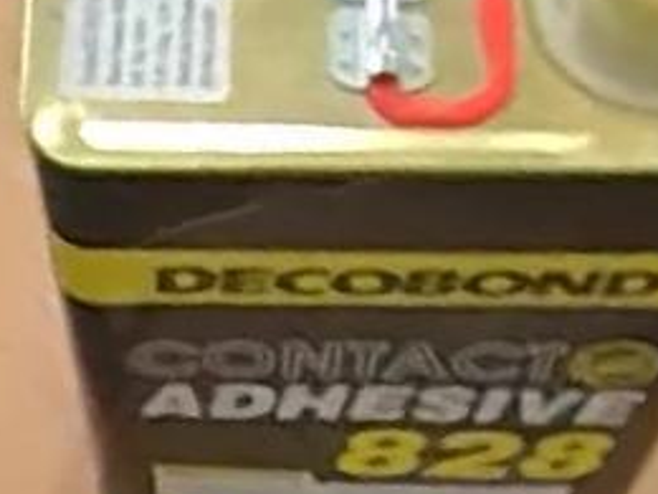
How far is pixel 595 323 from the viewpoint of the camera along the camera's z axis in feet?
1.235

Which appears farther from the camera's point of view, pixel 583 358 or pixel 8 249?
pixel 8 249

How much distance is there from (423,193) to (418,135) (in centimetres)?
3.6

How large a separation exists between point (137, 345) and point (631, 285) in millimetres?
116

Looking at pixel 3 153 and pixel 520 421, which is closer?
pixel 520 421

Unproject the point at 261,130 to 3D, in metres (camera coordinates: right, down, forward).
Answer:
(-0.014, -0.024, 0.335)

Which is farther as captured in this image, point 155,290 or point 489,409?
point 489,409

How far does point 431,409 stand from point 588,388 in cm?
4.0

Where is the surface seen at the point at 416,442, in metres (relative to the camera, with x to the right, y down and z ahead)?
(0.023, 0.052, 0.429)

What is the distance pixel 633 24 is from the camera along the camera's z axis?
1.106 feet

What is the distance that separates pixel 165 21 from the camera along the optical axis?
0.335 metres

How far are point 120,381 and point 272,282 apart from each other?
6.6 centimetres

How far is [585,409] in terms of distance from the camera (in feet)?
1.350

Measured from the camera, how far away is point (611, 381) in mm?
401

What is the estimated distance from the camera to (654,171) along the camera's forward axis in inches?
12.64

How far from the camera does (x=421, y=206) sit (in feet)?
1.202

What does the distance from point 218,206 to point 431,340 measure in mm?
59

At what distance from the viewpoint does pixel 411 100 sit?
32.4 centimetres

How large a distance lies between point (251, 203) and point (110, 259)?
4.0 cm

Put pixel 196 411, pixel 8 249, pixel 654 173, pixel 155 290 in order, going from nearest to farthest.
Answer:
1. pixel 654 173
2. pixel 155 290
3. pixel 196 411
4. pixel 8 249

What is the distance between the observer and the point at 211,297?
363 mm

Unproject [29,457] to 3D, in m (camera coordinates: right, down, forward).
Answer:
(-0.102, 0.072, 0.547)

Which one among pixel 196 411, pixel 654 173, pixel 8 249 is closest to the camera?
pixel 654 173
